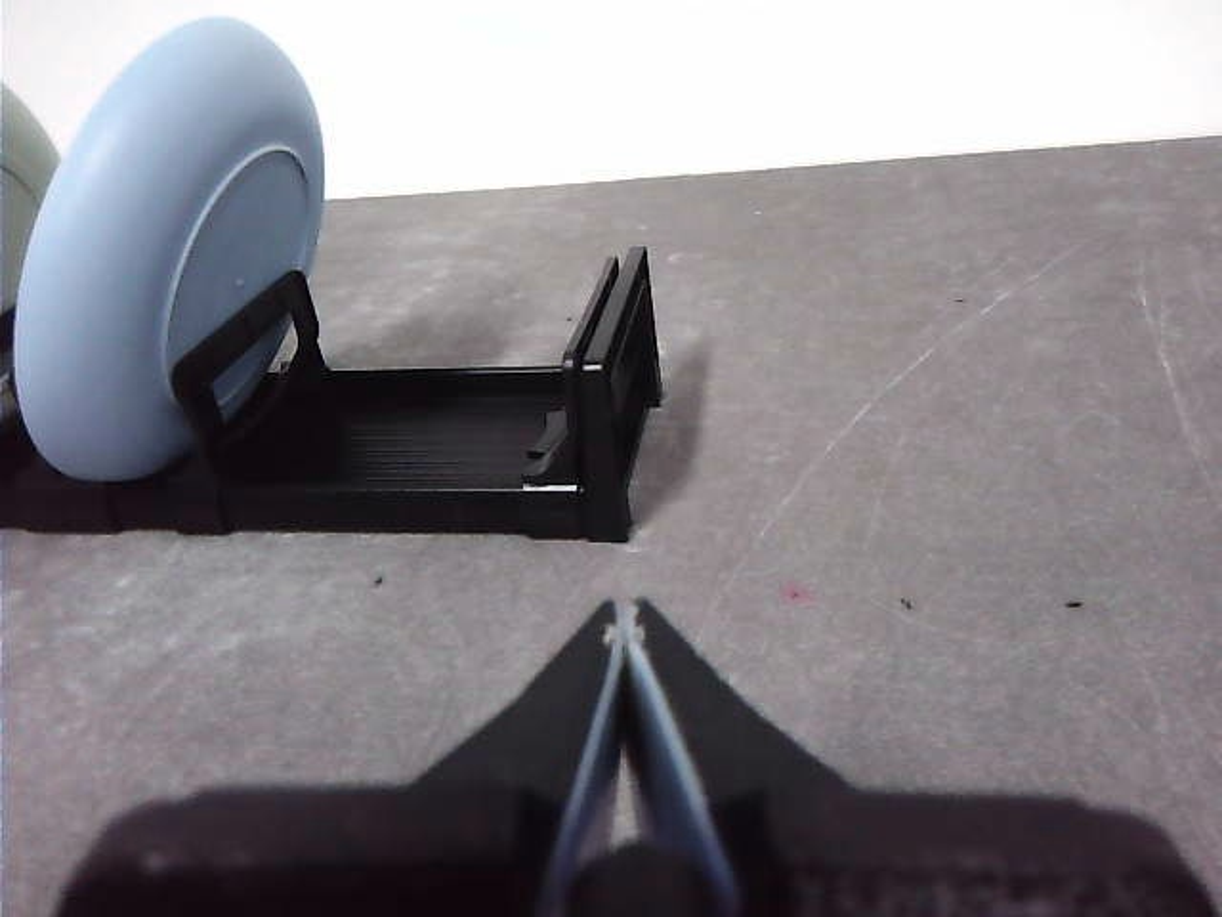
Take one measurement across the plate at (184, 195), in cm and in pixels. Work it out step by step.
Real span ~ 17.4 cm
Edges: (32, 441), (287, 60)
Apparent span = sqrt((287 - 32)**2 + (441 - 60)**2) = 458 px
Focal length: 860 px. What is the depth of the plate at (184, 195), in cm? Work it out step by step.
Distance from the camera = focal length * real span / apparent span = 860 * 17.4 / 458 = 32.7 cm
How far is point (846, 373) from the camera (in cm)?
43.0
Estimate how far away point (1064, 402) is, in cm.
38.6
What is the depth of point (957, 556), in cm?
31.0
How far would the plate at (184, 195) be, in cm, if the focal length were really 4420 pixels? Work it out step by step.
Distance from the camera = focal length * real span / apparent span = 4420 * 17.4 / 458 = 167.9 cm
